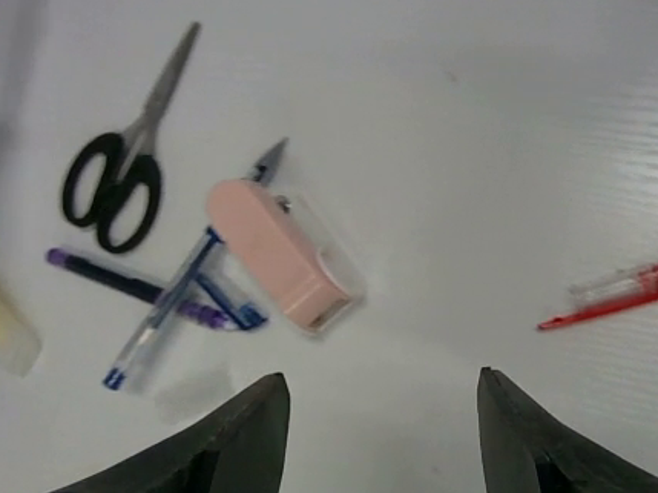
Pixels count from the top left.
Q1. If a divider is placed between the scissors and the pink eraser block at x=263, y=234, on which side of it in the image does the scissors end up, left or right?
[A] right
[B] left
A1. B

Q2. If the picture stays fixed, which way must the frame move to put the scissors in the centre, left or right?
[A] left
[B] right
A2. A

